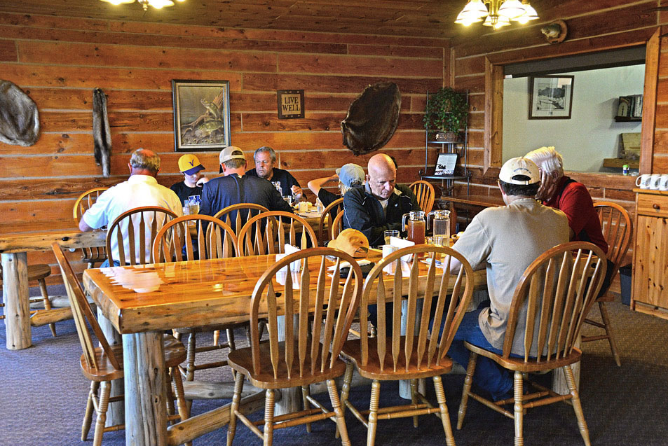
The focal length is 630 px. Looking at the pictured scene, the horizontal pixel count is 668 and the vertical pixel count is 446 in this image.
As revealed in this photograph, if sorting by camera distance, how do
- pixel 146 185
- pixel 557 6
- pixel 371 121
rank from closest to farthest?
pixel 146 185, pixel 557 6, pixel 371 121

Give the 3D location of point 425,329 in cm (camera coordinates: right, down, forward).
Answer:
(36, 43, 252)

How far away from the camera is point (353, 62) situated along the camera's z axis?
6.71m

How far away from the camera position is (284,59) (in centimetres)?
640

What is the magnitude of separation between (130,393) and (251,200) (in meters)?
2.03

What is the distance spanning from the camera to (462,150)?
699 centimetres

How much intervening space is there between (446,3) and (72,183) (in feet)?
12.2

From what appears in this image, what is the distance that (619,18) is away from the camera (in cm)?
504

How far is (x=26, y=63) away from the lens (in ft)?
17.9

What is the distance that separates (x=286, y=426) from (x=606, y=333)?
90.7 inches

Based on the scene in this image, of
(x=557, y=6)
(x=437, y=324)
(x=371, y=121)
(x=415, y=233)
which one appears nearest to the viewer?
(x=437, y=324)

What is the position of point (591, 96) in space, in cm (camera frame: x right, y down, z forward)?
(310, -153, 760)

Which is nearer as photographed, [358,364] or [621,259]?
[358,364]

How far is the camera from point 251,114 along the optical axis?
633 centimetres

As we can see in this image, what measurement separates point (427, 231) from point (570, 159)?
13.5ft

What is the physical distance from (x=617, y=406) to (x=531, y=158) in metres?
1.40

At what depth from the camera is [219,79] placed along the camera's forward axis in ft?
20.1

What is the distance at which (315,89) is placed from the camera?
6580mm

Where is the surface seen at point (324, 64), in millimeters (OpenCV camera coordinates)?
(-103, -1654, 6579)

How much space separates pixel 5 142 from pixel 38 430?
133 inches

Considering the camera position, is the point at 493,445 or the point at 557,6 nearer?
the point at 493,445

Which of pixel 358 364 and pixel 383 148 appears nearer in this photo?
pixel 358 364

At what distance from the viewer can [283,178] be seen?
5.84 metres
